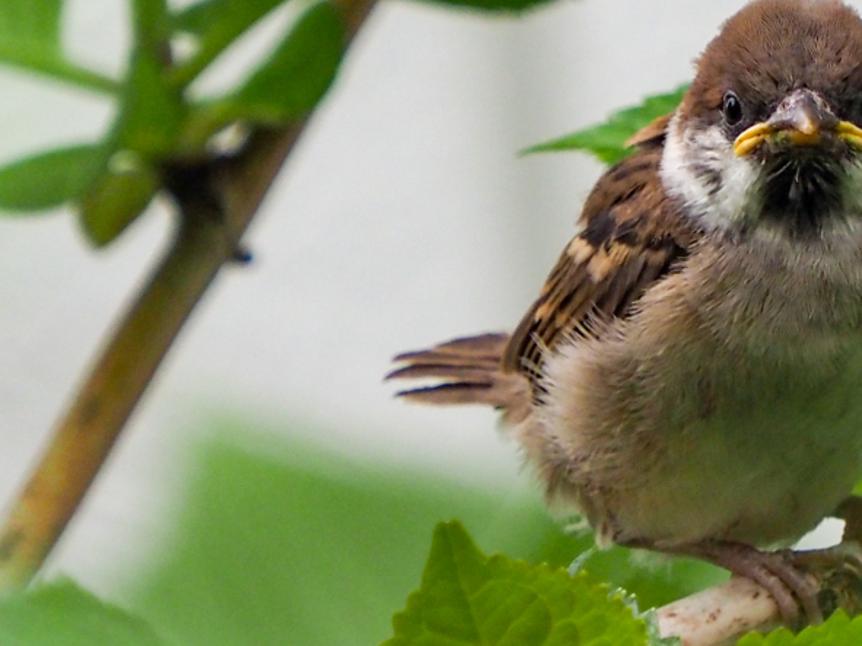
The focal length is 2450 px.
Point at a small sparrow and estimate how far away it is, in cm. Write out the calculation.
Pixel: (740, 312)
Edge pixels: (641, 544), (856, 16)
Span in the image = √((856 - 641)² + (544 - 16)²) = 570 px
Physical span ≈ 7.6 cm
Distance from the camera = focal length × physical span / span in the image = 2450 × 7.6 / 570 = 32.7 cm
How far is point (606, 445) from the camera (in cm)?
32.6
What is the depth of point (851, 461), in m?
0.312
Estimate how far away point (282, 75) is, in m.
0.332
